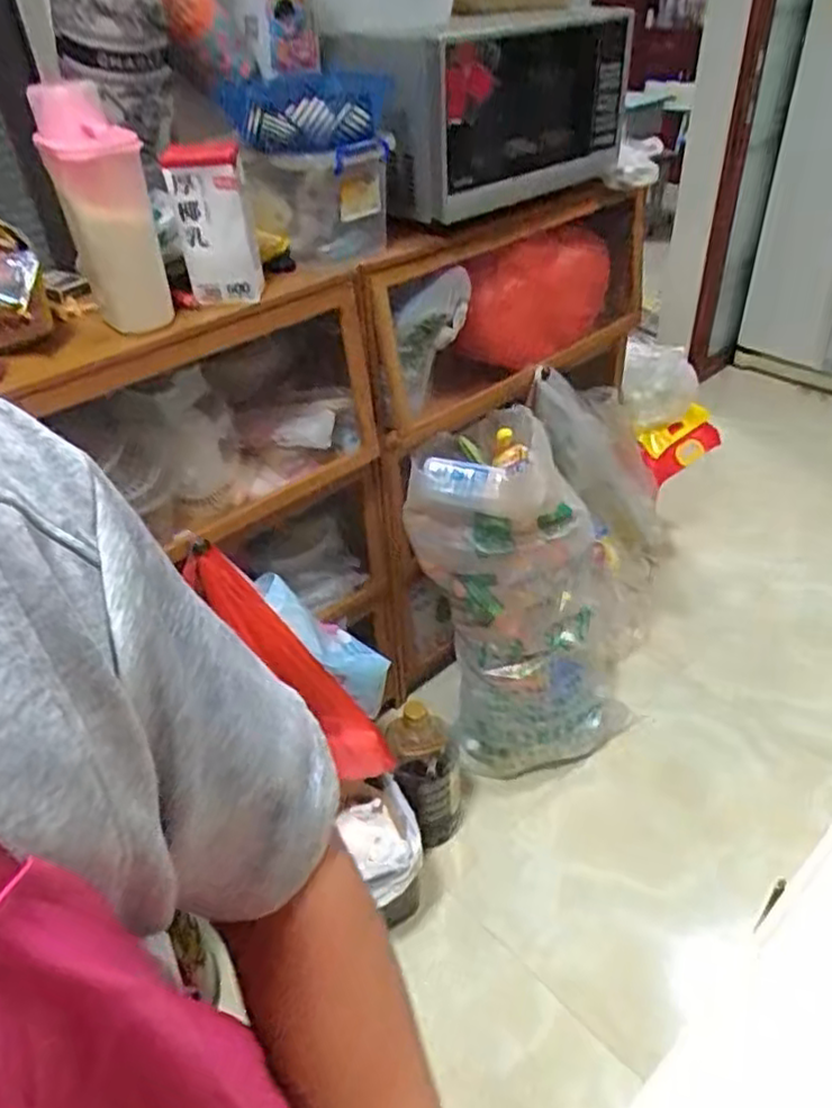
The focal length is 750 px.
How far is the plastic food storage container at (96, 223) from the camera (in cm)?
94.1
